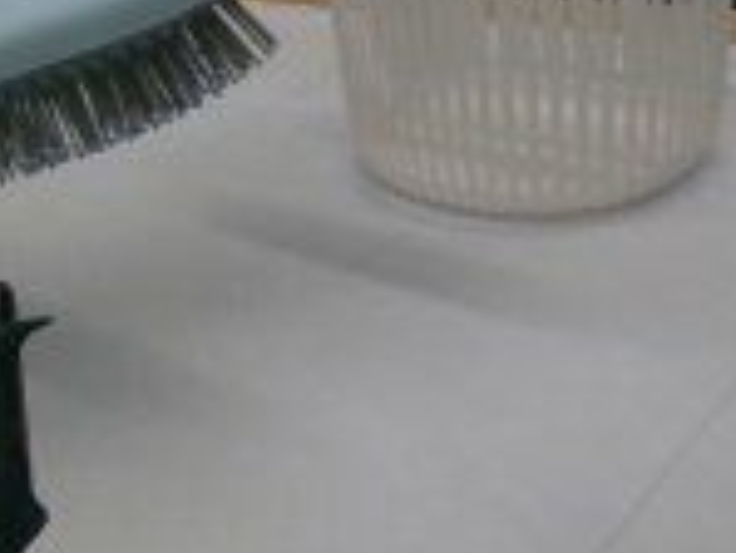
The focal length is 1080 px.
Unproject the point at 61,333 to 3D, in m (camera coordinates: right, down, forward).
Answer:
(-0.093, 0.017, 0.320)

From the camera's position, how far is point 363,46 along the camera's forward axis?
1.126 ft

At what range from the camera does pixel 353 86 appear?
361 millimetres

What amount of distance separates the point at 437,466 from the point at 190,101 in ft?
0.338

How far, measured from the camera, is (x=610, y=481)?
234mm

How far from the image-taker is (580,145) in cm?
32.2

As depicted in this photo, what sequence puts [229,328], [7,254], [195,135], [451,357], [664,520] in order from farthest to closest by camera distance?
[195,135]
[7,254]
[229,328]
[451,357]
[664,520]

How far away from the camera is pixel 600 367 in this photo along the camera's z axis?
0.271 metres

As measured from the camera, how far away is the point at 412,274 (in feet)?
1.064

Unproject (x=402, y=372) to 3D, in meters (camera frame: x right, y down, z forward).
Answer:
(0.009, 0.025, 0.280)

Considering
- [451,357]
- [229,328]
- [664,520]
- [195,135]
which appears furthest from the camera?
[195,135]

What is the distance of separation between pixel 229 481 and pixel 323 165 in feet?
0.581

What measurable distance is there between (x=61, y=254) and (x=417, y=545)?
194 millimetres

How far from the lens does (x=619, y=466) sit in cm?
23.8

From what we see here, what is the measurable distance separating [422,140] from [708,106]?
0.090 m

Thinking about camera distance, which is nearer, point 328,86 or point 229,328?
point 229,328

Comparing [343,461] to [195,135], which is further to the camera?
[195,135]

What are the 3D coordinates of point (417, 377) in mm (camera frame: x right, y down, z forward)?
(13, 26, 277)

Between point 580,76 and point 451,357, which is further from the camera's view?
point 580,76

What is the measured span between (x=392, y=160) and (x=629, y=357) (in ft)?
0.389

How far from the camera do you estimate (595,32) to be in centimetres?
30.4

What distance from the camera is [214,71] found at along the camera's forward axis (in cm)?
25.4

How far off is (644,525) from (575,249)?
0.117 m
